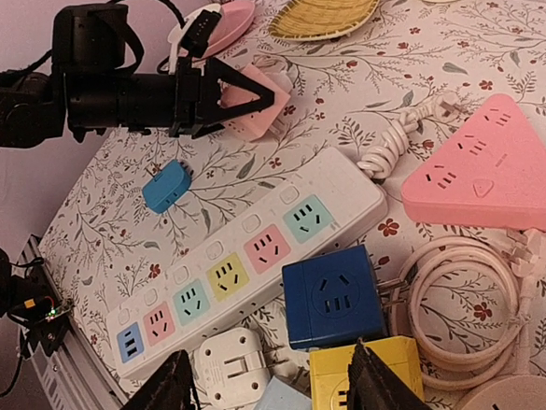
[INFO] camera proximity the yellow cube at pixel (331, 368) vs the pink plug block at pixel (264, 111): yellow cube
[INFO] deeper object, the spot at pixel (54, 97) vs the blue cube socket at pixel (333, 295): spot at pixel (54, 97)
[INFO] the spot at pixel (273, 242) or the spot at pixel (393, 302) farther away: spot at pixel (273, 242)
[INFO] distance from camera to the spot at pixel (427, 289) (centimetres): 22
